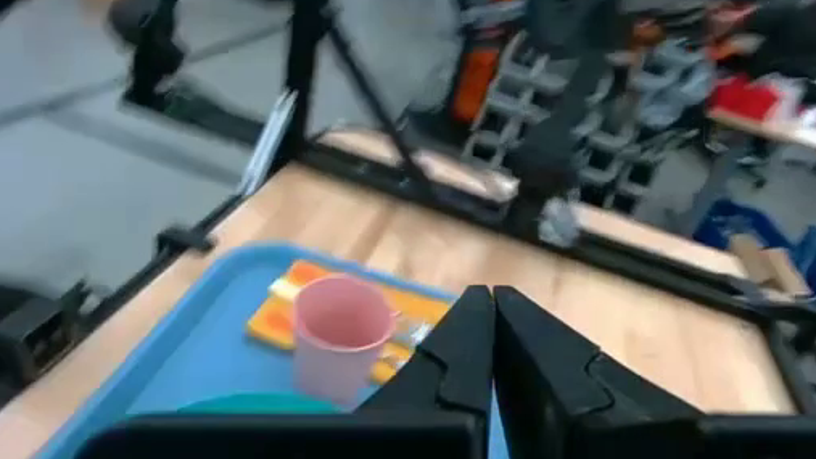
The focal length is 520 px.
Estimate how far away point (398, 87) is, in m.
2.851
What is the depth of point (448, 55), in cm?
265.1
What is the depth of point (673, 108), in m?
2.071
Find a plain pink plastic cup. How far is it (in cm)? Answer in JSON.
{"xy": [343, 313], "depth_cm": 43.7}
